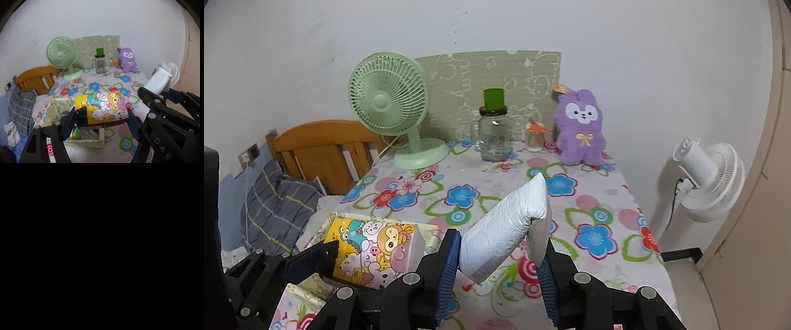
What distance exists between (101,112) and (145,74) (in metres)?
0.87

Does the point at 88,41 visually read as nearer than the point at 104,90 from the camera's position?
No

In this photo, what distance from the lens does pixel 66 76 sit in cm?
56.2

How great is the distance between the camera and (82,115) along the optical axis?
0.10 metres

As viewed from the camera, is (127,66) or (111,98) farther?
(127,66)

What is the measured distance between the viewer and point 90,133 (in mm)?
206

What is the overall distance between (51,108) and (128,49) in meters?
0.68

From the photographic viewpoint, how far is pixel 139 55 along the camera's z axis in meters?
0.64

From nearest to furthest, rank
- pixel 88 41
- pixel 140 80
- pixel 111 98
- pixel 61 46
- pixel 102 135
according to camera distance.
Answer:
pixel 111 98 → pixel 102 135 → pixel 61 46 → pixel 140 80 → pixel 88 41

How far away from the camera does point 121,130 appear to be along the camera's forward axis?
0.802 ft

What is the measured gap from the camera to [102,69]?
55.8cm

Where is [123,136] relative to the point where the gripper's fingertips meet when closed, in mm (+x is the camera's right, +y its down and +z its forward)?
(82, 139, 95)

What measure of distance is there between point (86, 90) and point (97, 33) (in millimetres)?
464

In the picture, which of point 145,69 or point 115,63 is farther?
point 145,69

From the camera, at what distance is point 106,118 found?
0.311ft

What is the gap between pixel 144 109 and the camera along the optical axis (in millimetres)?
304

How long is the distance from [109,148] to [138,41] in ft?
2.59

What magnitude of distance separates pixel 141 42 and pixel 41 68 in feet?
3.33

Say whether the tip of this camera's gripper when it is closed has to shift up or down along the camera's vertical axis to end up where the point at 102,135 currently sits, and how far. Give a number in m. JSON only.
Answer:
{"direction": "down", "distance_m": 0.078}

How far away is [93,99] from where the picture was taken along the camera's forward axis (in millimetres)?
110

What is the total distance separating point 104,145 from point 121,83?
1.195 ft

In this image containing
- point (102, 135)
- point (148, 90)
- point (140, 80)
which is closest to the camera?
point (148, 90)

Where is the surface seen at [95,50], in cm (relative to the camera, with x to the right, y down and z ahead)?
(-4.2, -31.9, 60.3)

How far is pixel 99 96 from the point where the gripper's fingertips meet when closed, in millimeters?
28

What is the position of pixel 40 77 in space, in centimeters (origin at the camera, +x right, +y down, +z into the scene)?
(-69.0, -10.8, 66.9)

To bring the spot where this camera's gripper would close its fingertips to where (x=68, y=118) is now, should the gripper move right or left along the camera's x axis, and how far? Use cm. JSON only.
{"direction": "left", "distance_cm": 4.0}

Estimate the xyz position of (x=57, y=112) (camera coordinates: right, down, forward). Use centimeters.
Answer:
(-17.8, 10.3, 27.2)
